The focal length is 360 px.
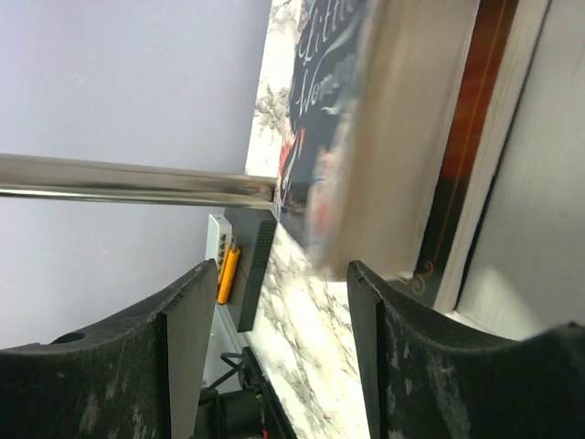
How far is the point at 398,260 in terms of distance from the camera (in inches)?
6.41

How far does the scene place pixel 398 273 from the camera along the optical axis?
0.541 ft

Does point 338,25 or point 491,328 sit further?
point 338,25

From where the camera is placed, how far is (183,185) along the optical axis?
0.241 metres

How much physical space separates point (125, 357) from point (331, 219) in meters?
0.103

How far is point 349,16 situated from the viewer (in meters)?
0.156

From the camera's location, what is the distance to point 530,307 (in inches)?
5.25

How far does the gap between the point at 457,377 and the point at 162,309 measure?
0.072 meters

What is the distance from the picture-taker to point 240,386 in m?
0.579

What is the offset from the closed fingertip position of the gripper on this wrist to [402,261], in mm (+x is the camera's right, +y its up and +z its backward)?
(55, 2, -14)

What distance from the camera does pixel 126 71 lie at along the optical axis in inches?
20.46

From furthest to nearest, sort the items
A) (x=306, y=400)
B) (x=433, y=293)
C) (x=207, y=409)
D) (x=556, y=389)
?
(x=207, y=409) → (x=306, y=400) → (x=433, y=293) → (x=556, y=389)

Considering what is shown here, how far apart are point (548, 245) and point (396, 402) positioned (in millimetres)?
93

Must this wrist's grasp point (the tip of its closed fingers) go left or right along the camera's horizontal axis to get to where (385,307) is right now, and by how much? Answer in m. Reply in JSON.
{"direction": "right", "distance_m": 0.029}

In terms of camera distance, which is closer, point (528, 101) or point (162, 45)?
point (528, 101)

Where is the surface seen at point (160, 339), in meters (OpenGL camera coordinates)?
(-0.033, -0.028, -0.086)

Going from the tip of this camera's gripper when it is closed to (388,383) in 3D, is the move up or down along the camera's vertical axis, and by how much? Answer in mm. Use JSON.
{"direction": "down", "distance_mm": 18}

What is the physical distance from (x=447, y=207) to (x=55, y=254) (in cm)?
63.2

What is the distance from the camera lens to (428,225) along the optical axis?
0.158 meters

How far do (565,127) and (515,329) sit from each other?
0.251ft

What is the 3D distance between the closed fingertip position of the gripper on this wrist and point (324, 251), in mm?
23

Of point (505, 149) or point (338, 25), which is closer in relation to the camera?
point (505, 149)

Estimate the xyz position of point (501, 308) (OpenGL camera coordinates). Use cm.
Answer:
(8.3, -3.5, -14.3)

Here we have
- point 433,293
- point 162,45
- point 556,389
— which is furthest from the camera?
point 162,45

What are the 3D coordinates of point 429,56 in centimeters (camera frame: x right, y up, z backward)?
(5.1, 6.3, -13.6)

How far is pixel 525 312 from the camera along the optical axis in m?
0.135

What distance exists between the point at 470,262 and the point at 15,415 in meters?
0.156
